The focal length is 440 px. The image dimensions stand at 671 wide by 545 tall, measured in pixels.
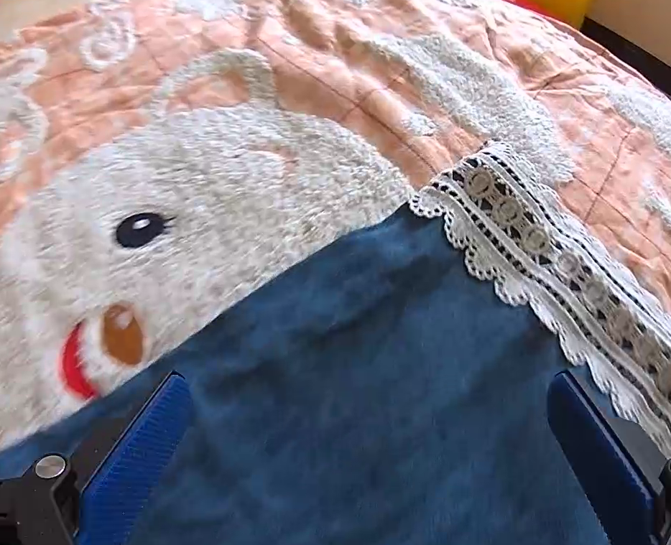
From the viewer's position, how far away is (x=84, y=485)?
65 mm

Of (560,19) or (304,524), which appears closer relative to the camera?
(304,524)

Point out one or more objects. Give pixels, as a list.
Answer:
- white lace hem (574, 299)

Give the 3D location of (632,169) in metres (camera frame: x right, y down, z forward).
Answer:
(0.199, -0.068, 0.243)

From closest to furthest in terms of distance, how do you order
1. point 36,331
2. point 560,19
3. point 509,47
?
point 36,331 < point 509,47 < point 560,19

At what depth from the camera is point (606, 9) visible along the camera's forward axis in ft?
3.486

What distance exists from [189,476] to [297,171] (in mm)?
162

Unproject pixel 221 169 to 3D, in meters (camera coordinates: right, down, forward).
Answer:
(-0.066, -0.058, 0.242)

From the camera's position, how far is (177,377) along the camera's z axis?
105 mm

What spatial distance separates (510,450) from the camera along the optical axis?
0.500ft

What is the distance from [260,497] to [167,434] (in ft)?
0.206

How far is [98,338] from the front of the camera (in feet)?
0.616

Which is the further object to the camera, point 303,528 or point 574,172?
point 574,172

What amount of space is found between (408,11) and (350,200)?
0.226 metres

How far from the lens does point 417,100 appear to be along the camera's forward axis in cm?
26.2

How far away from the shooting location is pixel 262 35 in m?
0.322

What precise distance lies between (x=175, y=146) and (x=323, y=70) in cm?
11.4

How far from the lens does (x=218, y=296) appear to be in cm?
19.5
